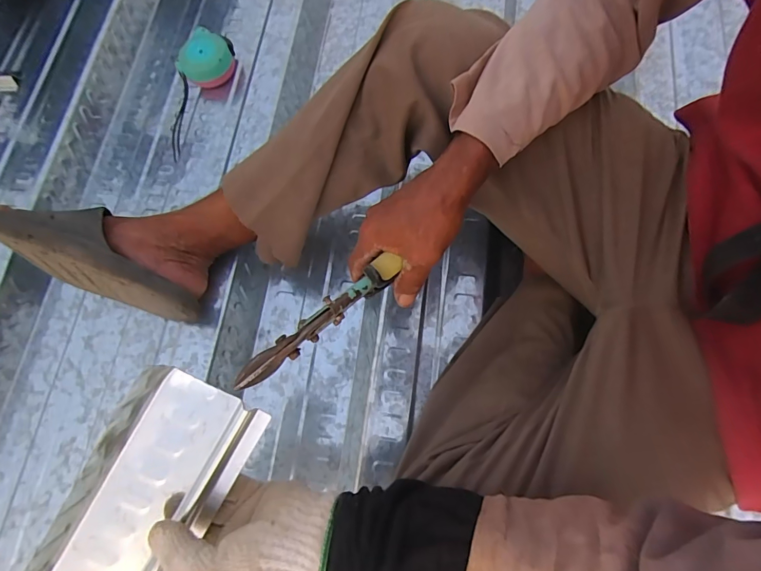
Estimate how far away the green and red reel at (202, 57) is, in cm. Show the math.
Edges: (179, 50), (232, 74)
Real size ≈ 8.7 cm
Size in the image = sqrt((232 - 179)^2 + (74 - 50)^2) = 58 px
Focal length ≈ 400 px
Distance from the camera = focal length * real size / size in the image = 400 * 8.7 / 58 = 60.0 cm
